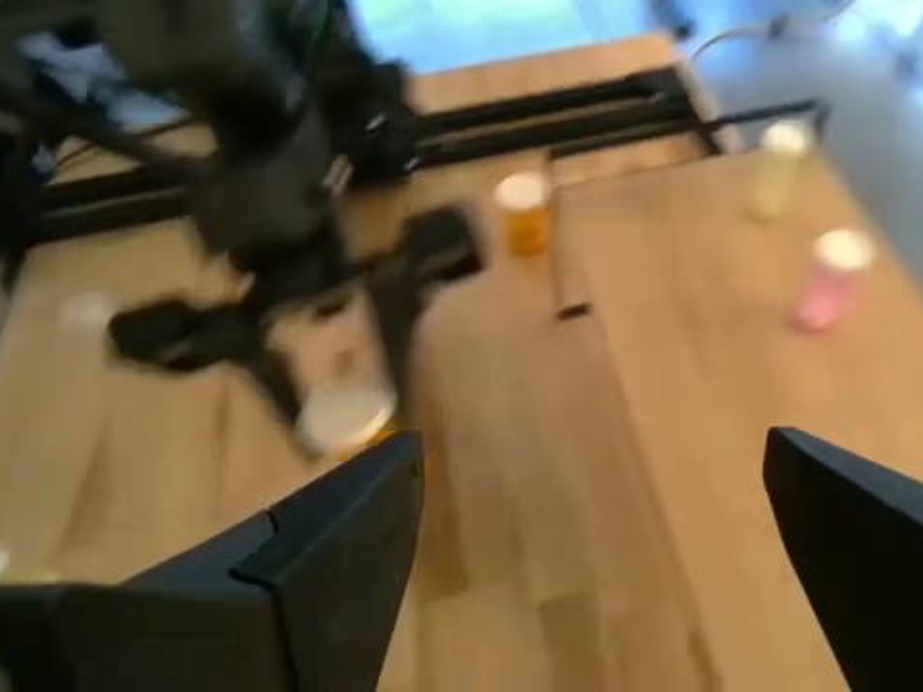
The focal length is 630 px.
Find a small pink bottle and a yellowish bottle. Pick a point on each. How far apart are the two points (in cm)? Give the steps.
Small pink bottle: at (843, 247), depth ~ 32.4 cm
Yellowish bottle: at (787, 143), depth ~ 37.5 cm
Difference in the image plane ~ 7.1 cm
Depth difference = 37.5 - 32.4 = 5.1 cm
Total distance = sqrt(difference in the image plane**2 + depth difference**2) = sqrt(7.1**2 + 5.1**2) = 8.7 cm
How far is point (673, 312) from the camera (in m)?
0.383
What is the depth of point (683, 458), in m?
0.330
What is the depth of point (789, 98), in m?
2.081
